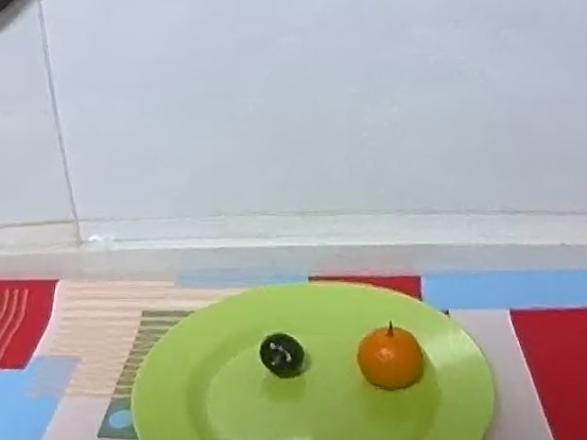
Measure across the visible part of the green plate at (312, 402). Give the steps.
Real span ≈ 21.8 cm
Edges: (130, 402), (495, 402)
Span in pixels = 495 − 130 = 365 px
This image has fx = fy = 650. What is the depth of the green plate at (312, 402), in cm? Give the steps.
Distance from the camera = focal length × real span / span in pixels = 650 × 21.8 / 365 = 38.8 cm
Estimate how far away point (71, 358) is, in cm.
44.9
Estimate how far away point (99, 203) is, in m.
0.50
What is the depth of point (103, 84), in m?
0.45
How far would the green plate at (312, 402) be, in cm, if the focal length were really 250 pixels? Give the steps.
Distance from the camera = focal length × real span / span in pixels = 250 × 21.8 / 365 = 14.9 cm
